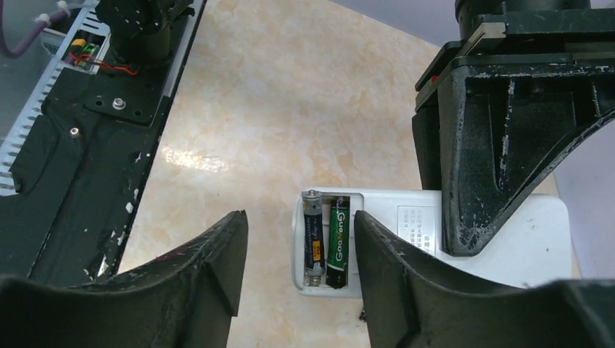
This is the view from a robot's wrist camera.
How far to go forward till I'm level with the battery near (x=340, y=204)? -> 0.8cm
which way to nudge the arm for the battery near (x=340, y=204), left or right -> Right
